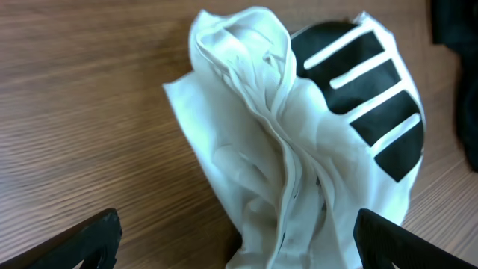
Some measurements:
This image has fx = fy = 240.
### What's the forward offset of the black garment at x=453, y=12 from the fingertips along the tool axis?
288 mm

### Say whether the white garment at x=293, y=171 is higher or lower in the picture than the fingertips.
higher

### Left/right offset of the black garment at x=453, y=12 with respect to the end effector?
right: 285 mm

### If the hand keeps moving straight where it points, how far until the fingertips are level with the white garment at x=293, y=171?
55 mm

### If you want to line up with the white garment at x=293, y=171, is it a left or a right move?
right

